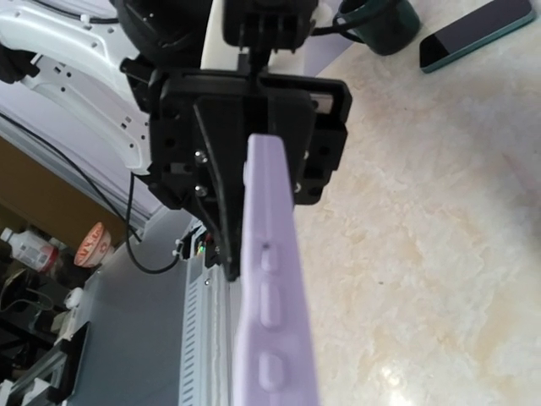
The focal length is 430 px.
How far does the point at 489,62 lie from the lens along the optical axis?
417mm

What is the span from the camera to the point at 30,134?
762 mm

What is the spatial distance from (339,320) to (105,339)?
512mm

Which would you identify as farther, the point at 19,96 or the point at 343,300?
the point at 19,96

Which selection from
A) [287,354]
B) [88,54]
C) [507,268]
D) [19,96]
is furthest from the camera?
[19,96]

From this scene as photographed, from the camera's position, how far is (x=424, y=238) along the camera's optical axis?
0.36 metres

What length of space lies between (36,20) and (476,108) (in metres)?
0.42

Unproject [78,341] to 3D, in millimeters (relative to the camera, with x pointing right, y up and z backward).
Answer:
(-368, -270, -782)

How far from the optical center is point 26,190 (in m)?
1.55

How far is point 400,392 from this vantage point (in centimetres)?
29.1

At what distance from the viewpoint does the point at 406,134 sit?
0.46 meters

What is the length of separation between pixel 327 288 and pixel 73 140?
2.032ft

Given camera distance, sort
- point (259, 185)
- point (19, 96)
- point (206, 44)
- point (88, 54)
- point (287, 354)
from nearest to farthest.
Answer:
point (287, 354) → point (259, 185) → point (206, 44) → point (88, 54) → point (19, 96)

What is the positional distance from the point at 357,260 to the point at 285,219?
31.8 centimetres

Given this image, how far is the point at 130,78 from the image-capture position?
1.044 ft

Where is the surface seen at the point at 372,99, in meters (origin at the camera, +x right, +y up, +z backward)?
(0.138, 0.135, -0.546)

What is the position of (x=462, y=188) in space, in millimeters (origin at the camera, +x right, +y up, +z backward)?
(172, 13, -358)

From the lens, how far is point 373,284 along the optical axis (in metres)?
0.37

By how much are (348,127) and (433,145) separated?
152mm

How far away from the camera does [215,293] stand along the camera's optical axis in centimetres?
54.3

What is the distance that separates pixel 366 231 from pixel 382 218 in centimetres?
2.0

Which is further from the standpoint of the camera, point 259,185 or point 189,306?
point 189,306

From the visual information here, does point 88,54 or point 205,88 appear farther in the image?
point 88,54
